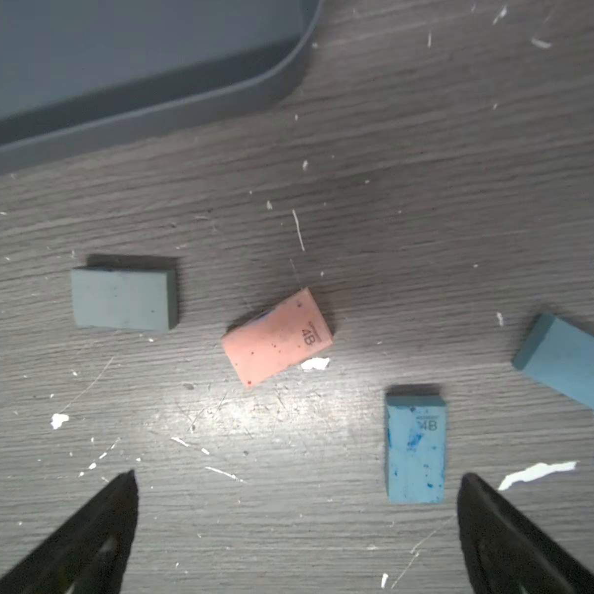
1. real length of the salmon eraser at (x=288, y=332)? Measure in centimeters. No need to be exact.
About 4 centimeters, I think.
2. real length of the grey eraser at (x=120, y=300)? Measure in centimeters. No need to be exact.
About 5 centimeters, I think.
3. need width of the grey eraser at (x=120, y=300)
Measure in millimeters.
Approximately 25 millimeters.
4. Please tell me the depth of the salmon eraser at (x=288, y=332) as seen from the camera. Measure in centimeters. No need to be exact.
Depth: 14 centimeters.
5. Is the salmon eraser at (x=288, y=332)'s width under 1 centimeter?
no
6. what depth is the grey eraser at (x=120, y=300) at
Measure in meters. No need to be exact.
Close to 0.15 meters.
